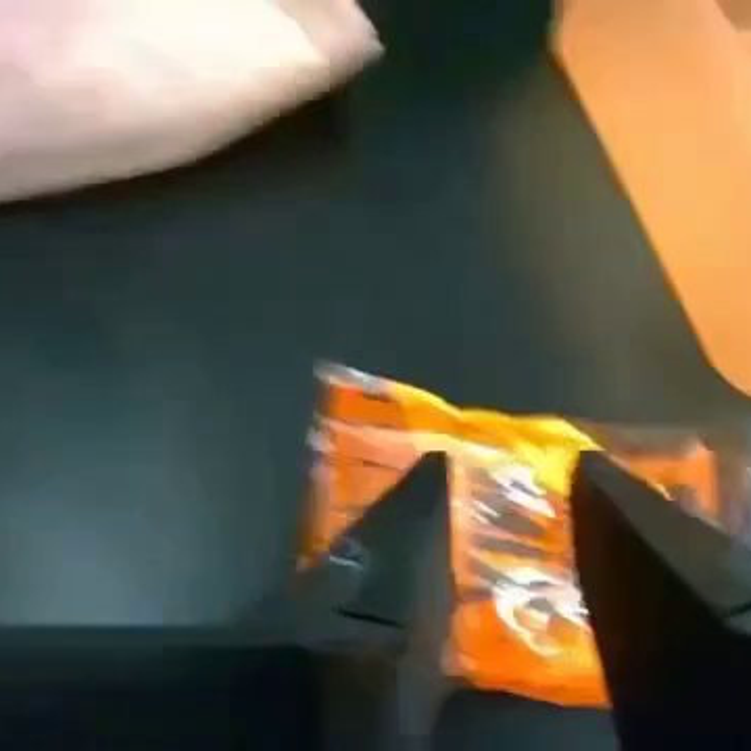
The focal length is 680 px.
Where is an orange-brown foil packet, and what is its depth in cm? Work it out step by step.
Position in the image: (520, 649)
Endpoints: (486, 690), (537, 417)
Size in pixels = √((537 - 486)² + (690 - 417)²) = 278 px
Real size ≈ 6.2 cm
Depth = focal length · real size / size in pixels = 680 · 6.2 / 278 = 15.2 cm
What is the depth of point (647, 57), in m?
0.212
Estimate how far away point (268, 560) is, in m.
0.152
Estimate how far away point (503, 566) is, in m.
0.144
